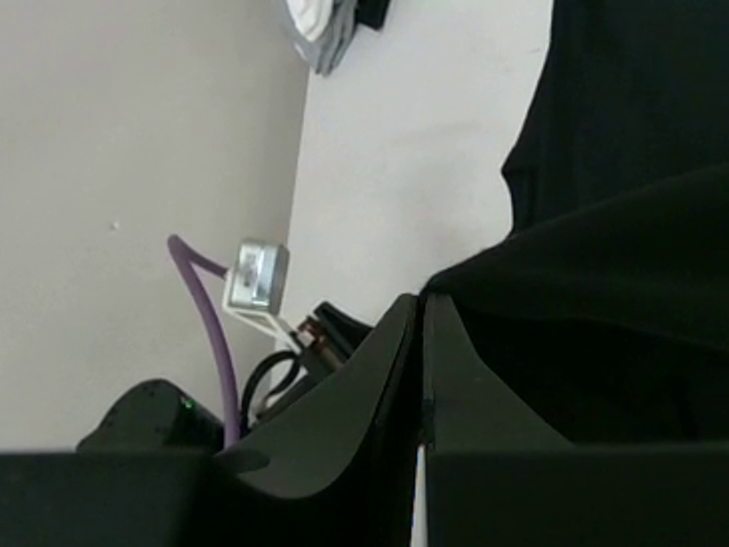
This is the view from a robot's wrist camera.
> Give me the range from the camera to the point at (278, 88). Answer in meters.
The camera is 0.924 m from the point at (278, 88).
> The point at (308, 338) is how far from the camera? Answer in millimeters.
466 mm.
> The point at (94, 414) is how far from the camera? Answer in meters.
Somewhere near 0.847 m.
